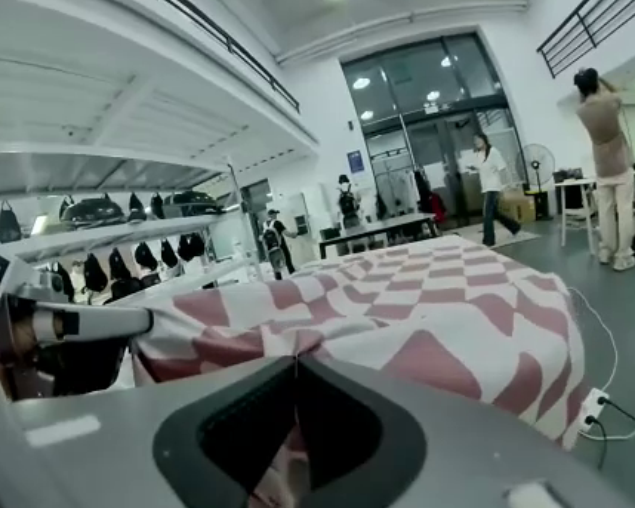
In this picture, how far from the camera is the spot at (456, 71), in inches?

152.7 inches

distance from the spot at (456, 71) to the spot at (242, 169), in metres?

5.811 metres

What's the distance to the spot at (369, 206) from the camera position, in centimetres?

480.9 centimetres

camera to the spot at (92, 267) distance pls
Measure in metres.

1.074 metres

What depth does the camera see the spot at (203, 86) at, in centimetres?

158.1 centimetres

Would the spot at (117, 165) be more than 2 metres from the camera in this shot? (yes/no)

no

